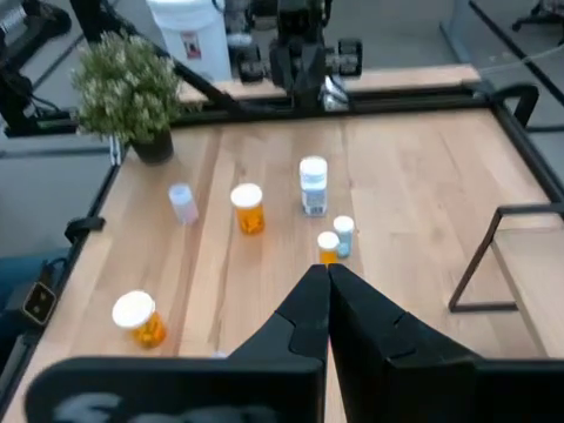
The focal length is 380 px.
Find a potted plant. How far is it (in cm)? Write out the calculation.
Location: (126, 81)
Endpoints: (112, 135), (155, 47)
Span in pixels = √((155 − 112)² + (135 − 47)²) = 98 px
Real span ≈ 15.2 cm
Distance = focal length × real span ÷ span in pixels = 380 × 15.2 ÷ 98 = 58.9 cm
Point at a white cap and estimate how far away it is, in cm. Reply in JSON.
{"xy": [134, 309], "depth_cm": 42.5}
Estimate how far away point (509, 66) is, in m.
2.505
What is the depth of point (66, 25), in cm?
87.3
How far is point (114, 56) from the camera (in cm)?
55.8
